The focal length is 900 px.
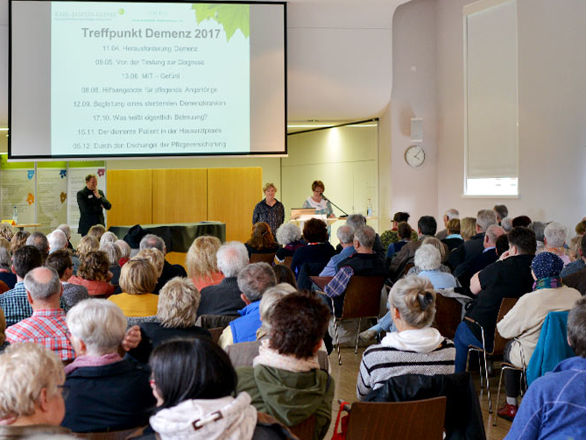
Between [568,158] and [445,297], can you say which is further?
[568,158]

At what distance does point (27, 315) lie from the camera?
5.05 meters

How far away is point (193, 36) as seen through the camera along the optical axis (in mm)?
11822

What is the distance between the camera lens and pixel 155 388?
2432 millimetres

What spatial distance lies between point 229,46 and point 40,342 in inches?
327

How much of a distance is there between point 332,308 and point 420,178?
7.25 m

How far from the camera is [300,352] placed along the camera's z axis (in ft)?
10.3

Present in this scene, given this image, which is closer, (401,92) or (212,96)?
(212,96)

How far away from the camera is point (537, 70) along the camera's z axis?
39.5 ft

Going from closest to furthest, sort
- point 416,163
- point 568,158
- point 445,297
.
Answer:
point 445,297, point 568,158, point 416,163

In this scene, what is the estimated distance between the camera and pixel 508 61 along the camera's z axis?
1273cm

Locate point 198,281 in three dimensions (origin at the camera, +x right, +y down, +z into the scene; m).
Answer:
(-0.64, 0.42, 6.09)

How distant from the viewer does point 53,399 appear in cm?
249

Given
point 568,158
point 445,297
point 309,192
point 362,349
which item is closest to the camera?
point 445,297

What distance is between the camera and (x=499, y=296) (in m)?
6.07

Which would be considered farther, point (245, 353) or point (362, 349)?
point (362, 349)

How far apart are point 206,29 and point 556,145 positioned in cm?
479

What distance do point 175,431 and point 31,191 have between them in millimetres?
11771

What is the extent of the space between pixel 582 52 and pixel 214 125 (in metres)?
4.70

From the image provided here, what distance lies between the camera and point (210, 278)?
610cm

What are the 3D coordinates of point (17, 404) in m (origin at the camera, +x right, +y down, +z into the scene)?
(-0.74, 0.50, 2.39)

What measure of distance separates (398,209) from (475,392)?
35.1 ft

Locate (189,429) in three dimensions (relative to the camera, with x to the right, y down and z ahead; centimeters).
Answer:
(-26, 53, 226)
